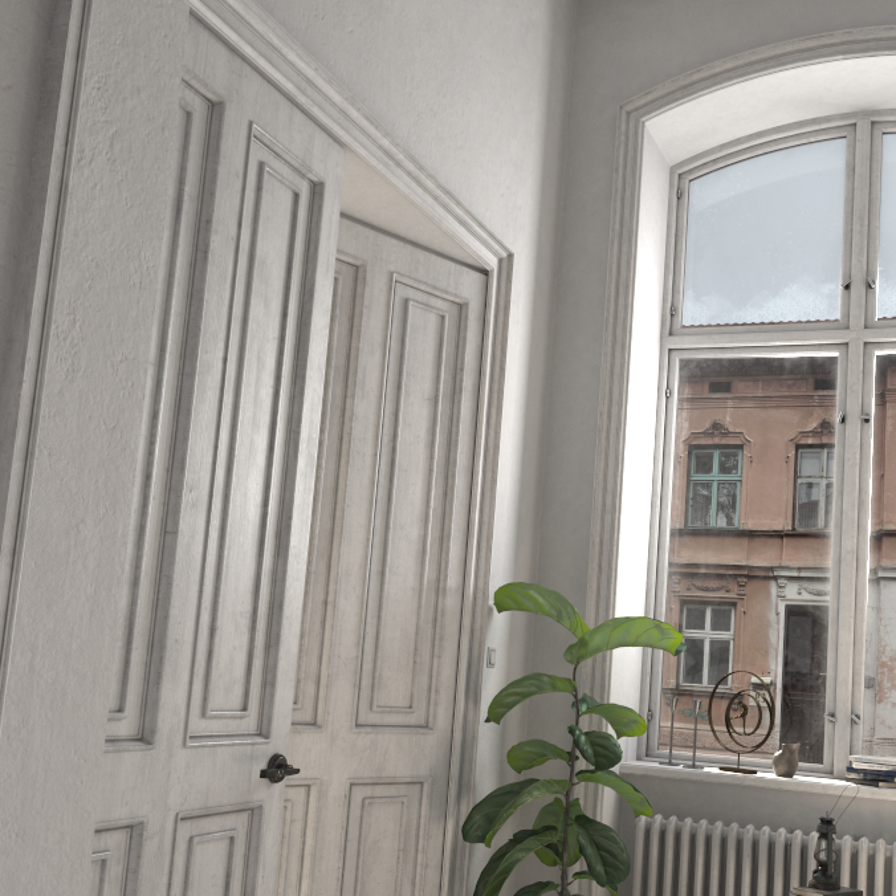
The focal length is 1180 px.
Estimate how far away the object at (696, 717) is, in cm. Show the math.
Edges: (697, 698), (691, 767)
Physical size ≈ 29.5 cm
Apparent size = sqrt((697 - 691)^2 + (767 - 698)^2) = 69 px
Depth = focal length * physical size / apparent size = 1180 * 29.5 / 69 = 504.5 cm
